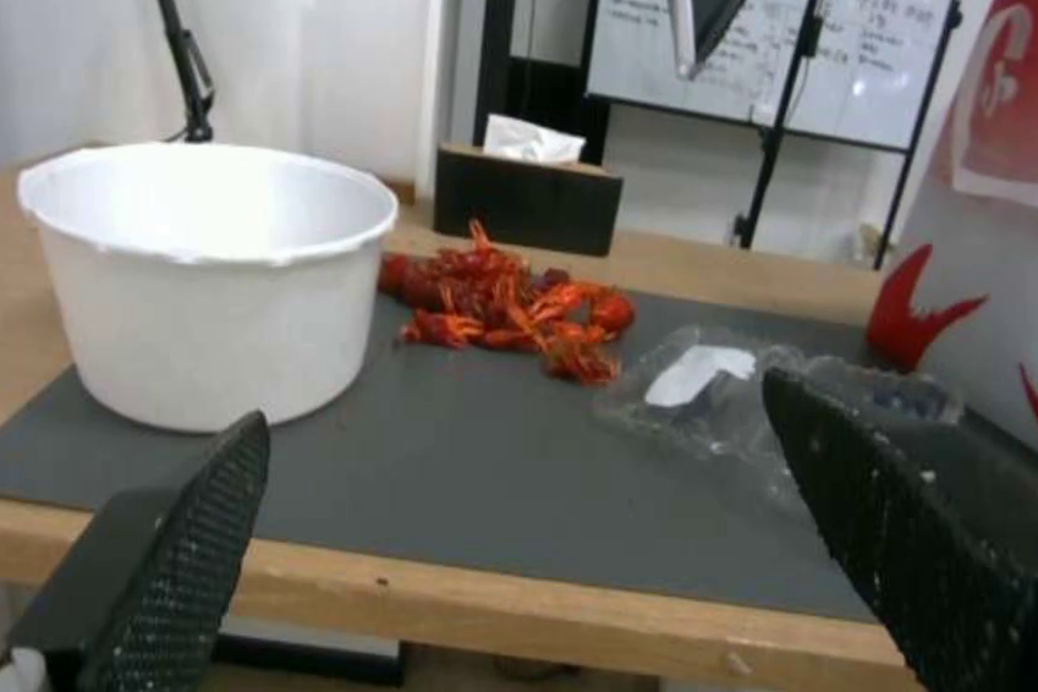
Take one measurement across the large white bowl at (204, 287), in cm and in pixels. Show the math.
Physical size ≈ 17.8 cm
Opposite edges: (51, 280), (374, 295)
Size in pixels = √((374 - 51)² + (295 - 280)²) = 323 px
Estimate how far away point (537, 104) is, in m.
2.735
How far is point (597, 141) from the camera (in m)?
2.776
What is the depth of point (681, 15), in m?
1.007
